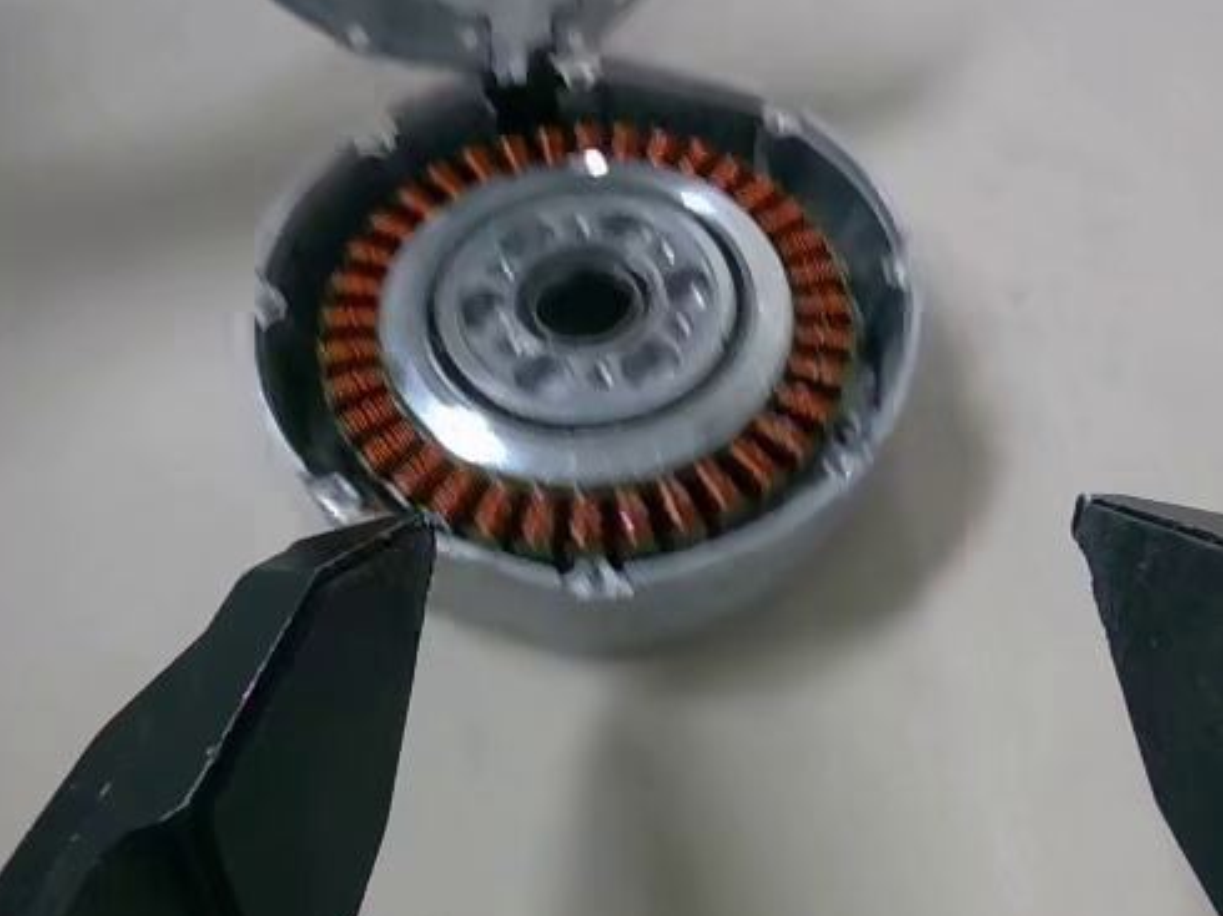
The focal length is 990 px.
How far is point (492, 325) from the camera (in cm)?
14.5
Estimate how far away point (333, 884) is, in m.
0.07
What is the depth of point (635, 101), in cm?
16.7
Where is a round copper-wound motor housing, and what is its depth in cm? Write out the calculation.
Pixel: (635, 450)
Opposite edges: (263, 265), (886, 435)
Span in pixels = √((886 − 263)² + (435 − 265)²) = 646 px
Physical span ≈ 9.3 cm
Depth = focal length × physical span ÷ span in pixels = 990 × 9.3 ÷ 646 = 14.3 cm
